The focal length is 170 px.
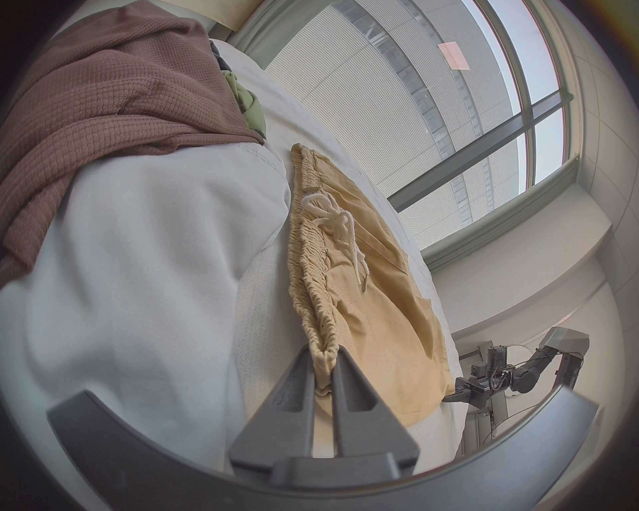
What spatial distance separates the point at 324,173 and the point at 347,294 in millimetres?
180

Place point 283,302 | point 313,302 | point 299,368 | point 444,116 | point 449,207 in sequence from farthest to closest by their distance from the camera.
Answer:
point 449,207 → point 444,116 → point 283,302 → point 313,302 → point 299,368

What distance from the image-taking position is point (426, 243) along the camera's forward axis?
1787 millimetres

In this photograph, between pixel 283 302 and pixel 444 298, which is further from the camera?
pixel 444 298

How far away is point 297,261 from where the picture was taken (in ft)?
0.408

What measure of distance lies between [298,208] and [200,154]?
4.00 inches

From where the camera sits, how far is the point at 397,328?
0.221m

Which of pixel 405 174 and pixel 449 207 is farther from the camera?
pixel 449 207

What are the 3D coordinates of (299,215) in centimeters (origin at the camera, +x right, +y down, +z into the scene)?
(-1.7, -3.6, 15.4)

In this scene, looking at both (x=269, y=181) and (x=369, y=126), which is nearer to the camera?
(x=269, y=181)

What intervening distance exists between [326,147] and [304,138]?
104 millimetres

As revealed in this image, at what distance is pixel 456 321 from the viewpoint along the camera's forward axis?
157.7cm

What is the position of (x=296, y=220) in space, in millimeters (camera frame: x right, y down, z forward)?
(-20, -31, 151)

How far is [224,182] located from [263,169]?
0.048 m

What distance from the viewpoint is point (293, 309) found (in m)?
0.124

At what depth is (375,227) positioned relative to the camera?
0.233 meters

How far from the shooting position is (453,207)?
151.7 cm

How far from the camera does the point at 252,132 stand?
0.387 feet

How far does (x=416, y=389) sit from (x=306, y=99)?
1.228 metres

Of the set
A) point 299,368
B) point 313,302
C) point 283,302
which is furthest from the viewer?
point 283,302

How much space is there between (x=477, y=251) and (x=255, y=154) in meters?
2.458

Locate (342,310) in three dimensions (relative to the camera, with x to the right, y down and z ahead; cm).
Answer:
(1.9, 4.2, 12.9)

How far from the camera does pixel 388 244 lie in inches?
9.45
